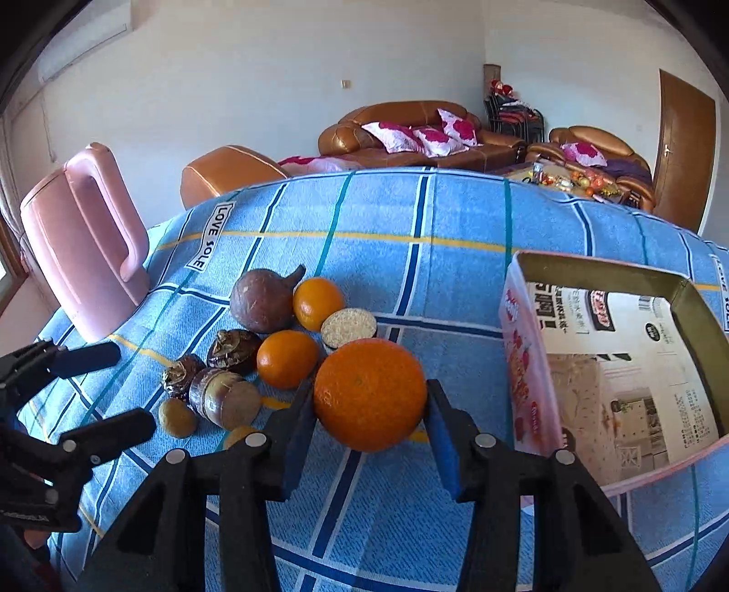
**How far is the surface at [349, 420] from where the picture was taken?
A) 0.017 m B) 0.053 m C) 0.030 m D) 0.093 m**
D)

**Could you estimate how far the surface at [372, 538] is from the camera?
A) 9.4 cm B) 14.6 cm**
A)

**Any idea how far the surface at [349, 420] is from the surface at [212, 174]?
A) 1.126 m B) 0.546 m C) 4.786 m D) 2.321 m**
A)

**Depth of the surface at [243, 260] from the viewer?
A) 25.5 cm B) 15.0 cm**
A)

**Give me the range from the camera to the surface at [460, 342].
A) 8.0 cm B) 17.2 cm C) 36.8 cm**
B)

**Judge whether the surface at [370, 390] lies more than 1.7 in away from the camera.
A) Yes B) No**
A)

